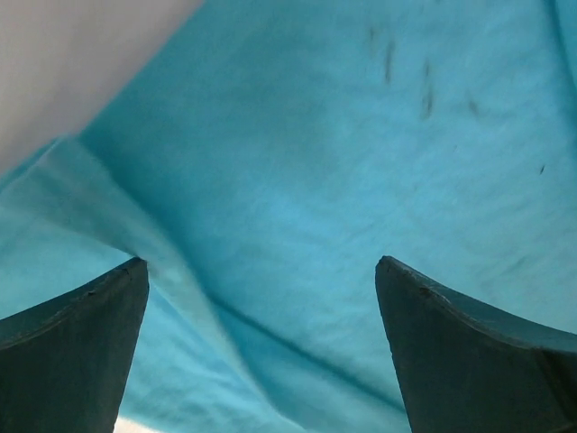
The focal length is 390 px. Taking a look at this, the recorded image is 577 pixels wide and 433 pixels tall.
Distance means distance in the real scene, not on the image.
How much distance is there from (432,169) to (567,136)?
7.1 centimetres

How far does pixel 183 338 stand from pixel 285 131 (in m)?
0.113

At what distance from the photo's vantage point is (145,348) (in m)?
0.186

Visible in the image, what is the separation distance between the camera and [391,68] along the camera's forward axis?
0.152m

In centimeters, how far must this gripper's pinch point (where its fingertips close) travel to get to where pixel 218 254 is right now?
3.1

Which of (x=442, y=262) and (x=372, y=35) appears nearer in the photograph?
(x=372, y=35)

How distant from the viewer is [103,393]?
0.104 metres

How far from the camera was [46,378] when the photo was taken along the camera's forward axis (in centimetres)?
7.6

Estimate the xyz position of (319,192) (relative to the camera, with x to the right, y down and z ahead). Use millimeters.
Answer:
(13, -10, 170)

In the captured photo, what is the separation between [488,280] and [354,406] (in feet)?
0.384

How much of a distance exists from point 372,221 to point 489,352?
0.113 meters

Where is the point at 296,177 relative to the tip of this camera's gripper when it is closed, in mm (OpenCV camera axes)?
(14, -36, 14)

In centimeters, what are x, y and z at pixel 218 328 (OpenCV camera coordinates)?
(-3.5, 5.6, 19.2)

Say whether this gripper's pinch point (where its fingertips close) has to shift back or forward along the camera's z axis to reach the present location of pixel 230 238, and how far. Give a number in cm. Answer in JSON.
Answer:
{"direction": "forward", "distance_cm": 2.0}

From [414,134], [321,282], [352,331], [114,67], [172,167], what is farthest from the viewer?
[352,331]

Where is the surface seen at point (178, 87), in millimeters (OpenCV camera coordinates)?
(-39, -45, 133)

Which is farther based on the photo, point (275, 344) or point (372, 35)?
point (275, 344)

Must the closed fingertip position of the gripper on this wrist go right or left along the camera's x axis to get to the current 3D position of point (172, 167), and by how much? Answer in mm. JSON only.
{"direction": "left", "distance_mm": 34}

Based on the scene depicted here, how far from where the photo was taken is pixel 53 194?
0.138 meters

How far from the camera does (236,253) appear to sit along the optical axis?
0.570ft

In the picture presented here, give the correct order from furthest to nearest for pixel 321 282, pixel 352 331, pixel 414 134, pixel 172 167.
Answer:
1. pixel 352 331
2. pixel 321 282
3. pixel 414 134
4. pixel 172 167

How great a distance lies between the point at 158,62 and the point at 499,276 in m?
0.215

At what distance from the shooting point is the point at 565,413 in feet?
0.199

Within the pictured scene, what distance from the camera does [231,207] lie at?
162 mm

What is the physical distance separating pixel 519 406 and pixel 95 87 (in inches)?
5.57

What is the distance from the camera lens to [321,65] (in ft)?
0.471
